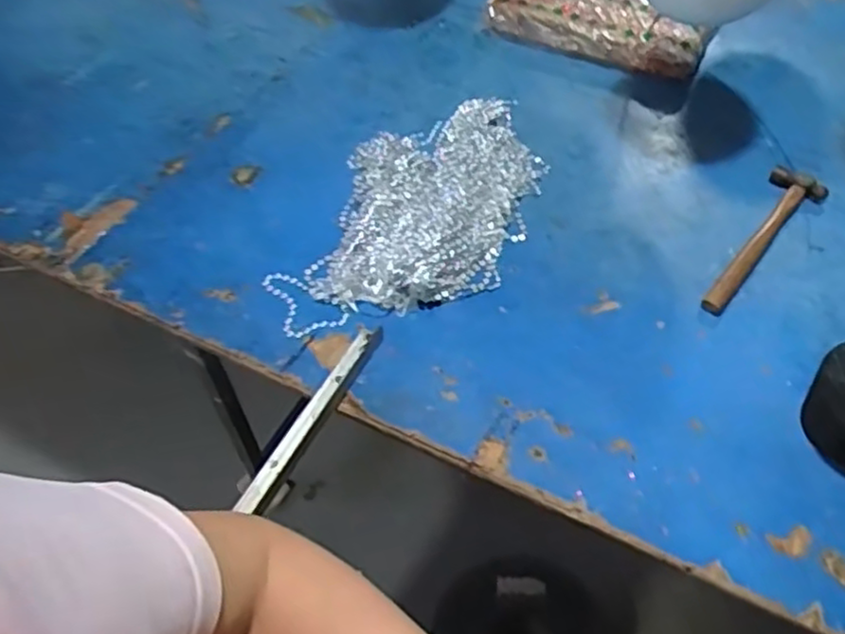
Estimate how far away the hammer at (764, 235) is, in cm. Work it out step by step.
Edge pixels: (816, 179), (701, 306)
Real size parallel to the image plane: about 21.7 cm
Apparent size = sqrt((816 - 701)^2 + (306 - 179)^2) = 171 px
Focal length: about 700 px
Distance from the camera = focal length * real size / apparent size = 700 * 21.7 / 171 = 88.8 cm
